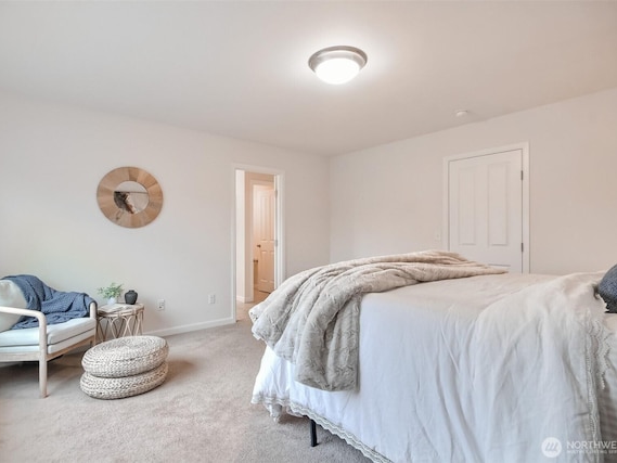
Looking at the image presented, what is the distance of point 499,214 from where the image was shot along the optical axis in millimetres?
3658

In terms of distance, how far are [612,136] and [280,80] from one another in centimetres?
289

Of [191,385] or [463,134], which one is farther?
[463,134]

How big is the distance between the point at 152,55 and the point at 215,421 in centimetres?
241

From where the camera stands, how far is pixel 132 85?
8.80 feet

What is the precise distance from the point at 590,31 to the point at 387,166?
8.63ft

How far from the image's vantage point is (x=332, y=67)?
2.23 m

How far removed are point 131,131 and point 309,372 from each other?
3269 mm

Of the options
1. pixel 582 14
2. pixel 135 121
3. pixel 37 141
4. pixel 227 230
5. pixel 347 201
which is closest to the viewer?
pixel 582 14

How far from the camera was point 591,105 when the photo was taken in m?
3.06

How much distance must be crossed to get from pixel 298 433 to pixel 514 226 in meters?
3.03

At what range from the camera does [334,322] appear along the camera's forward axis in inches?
59.0

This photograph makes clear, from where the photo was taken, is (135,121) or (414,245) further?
(414,245)

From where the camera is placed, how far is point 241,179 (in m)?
5.51

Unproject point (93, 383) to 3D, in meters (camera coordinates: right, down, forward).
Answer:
(-1.46, 1.03, 2.18)

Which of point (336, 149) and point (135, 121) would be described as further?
point (336, 149)

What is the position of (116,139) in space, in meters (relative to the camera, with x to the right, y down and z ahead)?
(-2.01, -0.96, 3.37)

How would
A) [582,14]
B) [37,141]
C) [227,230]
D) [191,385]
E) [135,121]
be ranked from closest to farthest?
[582,14] → [191,385] → [37,141] → [135,121] → [227,230]

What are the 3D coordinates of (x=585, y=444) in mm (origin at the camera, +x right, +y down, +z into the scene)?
(683, 527, 852)

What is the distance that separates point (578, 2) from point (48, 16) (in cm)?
293

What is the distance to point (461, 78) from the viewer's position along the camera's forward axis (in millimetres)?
2679

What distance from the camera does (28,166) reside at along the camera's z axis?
2.89 metres

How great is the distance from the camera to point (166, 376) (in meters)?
2.51
